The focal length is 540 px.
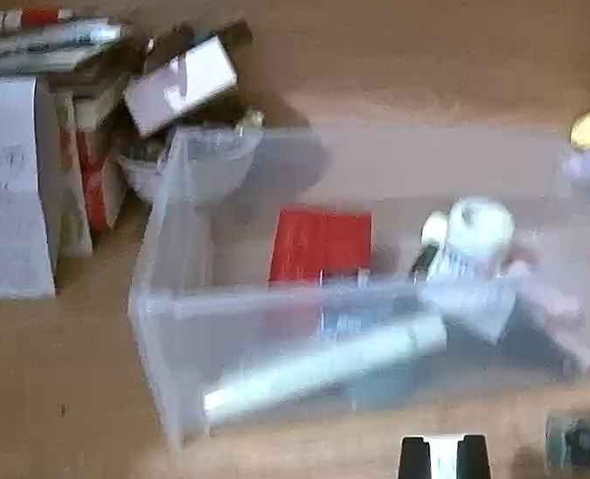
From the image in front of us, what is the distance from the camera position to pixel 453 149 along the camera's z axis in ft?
1.08

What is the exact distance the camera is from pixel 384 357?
210 mm

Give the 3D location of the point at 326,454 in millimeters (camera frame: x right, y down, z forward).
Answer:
(11, 90, 212)

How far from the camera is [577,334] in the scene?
21.6 cm

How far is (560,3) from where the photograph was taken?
38.7 centimetres

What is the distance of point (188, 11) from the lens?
1.255 ft

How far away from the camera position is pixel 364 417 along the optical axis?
22.9 cm

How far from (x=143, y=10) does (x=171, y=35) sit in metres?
0.07

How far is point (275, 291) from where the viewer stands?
0.18m

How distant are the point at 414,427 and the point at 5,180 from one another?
0.26m

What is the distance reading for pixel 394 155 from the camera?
32.8 centimetres

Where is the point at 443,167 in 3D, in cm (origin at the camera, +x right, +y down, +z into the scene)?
(9.4, -4.8, 33.4)

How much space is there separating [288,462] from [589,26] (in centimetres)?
42.7

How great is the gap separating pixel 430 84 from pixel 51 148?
297 millimetres

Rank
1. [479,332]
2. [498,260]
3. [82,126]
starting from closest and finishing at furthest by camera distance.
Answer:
[479,332], [498,260], [82,126]

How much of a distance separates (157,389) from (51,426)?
7.7 cm

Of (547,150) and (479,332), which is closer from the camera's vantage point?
(479,332)

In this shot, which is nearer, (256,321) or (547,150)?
(256,321)

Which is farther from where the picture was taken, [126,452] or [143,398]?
[143,398]

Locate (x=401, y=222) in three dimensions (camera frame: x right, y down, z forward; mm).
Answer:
(71, -12, 354)

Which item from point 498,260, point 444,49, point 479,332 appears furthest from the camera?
point 444,49

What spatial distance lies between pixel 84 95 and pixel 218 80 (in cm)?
8.8

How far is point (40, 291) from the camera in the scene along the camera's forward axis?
311mm
